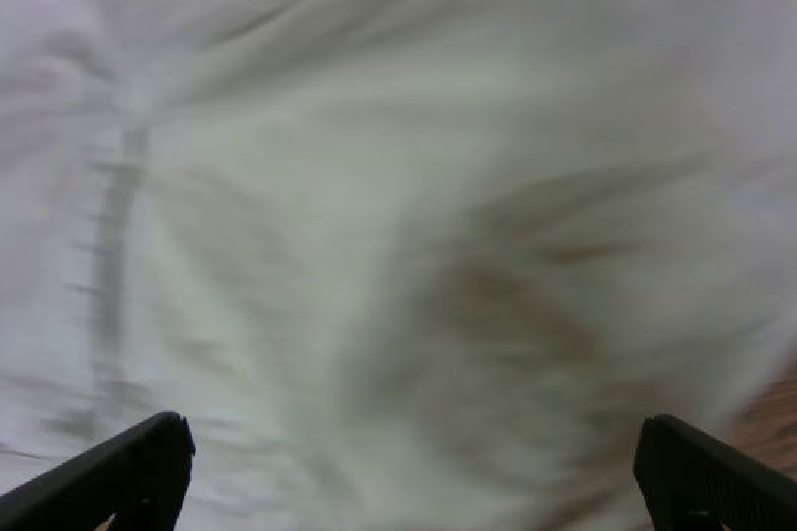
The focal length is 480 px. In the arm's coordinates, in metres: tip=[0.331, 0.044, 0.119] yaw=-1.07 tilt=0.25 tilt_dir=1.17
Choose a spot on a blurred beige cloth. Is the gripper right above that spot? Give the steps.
Blurred beige cloth: pixel (418, 221)
Spot straight below the gripper: (459, 276)
Offset right in the picture: about -0.020 m
Offset up in the picture: about 0.024 m
Picture right, in the arm's axes = (cos(yaw), sin(yaw)) = (cos(-1.07), sin(-1.07)) = (0.480, -0.877)
Picture up, in the arm's axes = (-sin(yaw), cos(yaw)) = (0.877, 0.480)
Move = offset right * picture right + offset up * picture up = -0.020 * (0.480, -0.877) + 0.024 * (0.877, 0.480) = (0.011, 0.029) m
Target = tip + move = (0.331, 0.044) + (0.011, 0.029) = (0.342, 0.073) m
Distance to move = sqrt(0.011^2 + 0.029^2) = 0.031 m
Lined up (within 0.02 m)? 0.031 >= 0.02, so no
